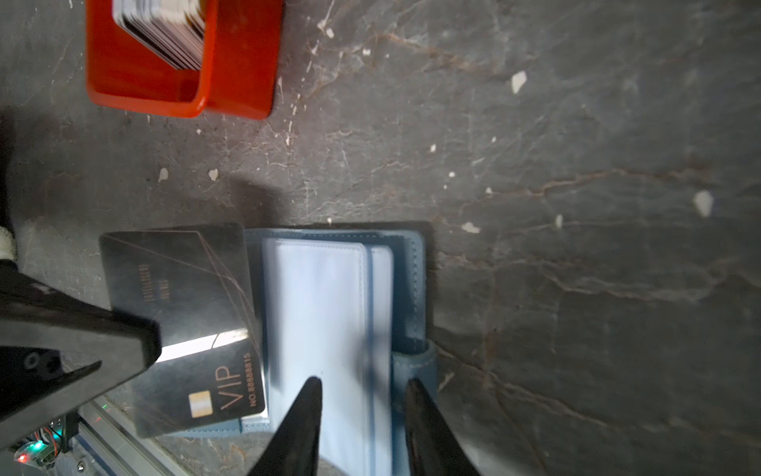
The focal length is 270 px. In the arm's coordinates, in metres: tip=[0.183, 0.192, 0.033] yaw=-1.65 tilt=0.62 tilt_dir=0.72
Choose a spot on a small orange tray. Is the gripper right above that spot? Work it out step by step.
Small orange tray: pixel (133, 81)
Spot straight below the gripper: (373, 376)
Offset right in the image ≈ -0.133 m
Offset up in the image ≈ 0.127 m
Image right, in the arm's axes = (cos(yaw), sin(yaw)) = (cos(-1.65), sin(-1.65)) = (-0.079, -0.997)
Image up, in the arm's axes = (-sin(yaw), cos(yaw)) = (0.997, -0.079)
Move = offset right × image right + offset up × image up = -0.133 × (-0.079, -0.997) + 0.127 × (0.997, -0.079) = (0.137, 0.123) m
New position = tip + move = (0.183, 0.192) + (0.137, 0.123) = (0.320, 0.315) m
Distance to move = √(0.137² + 0.123²) = 0.184 m
Lined up (within 0.02 m)? 0.184 ≥ 0.02, so no
